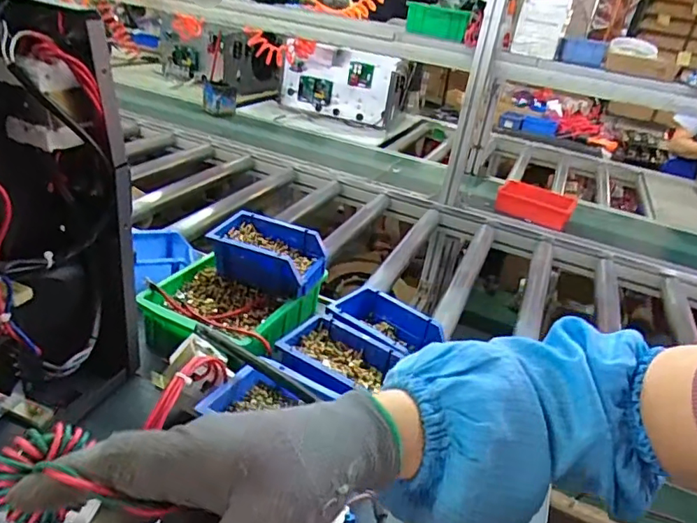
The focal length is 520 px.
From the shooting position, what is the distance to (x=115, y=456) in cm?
21.9

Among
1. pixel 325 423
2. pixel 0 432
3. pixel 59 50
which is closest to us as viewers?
pixel 325 423

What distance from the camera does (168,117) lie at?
5.201 feet

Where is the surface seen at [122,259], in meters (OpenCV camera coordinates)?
(-0.260, -0.002, 0.603)

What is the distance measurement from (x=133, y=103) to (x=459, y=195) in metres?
1.03

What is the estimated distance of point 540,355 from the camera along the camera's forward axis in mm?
334

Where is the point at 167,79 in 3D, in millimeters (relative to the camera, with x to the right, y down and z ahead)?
(-696, -700, 2008)

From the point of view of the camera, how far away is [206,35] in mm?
1828

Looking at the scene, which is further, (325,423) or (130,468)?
(325,423)

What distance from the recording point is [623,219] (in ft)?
4.74

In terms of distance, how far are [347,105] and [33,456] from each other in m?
1.77

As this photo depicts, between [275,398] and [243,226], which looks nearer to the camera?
[275,398]

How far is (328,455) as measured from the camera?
9.53 inches

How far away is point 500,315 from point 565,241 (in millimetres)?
987

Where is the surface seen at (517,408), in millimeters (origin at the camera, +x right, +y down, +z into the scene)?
(94, 81, 289)

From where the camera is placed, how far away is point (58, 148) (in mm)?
492

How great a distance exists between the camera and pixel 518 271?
2510mm

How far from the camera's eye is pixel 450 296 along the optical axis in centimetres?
102.5

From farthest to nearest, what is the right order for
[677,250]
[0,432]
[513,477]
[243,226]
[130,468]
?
[677,250]
[243,226]
[0,432]
[513,477]
[130,468]

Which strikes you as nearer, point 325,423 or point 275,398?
point 325,423

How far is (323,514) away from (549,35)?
4.217ft

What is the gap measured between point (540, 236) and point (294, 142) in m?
0.77

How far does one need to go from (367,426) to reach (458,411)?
0.05 metres
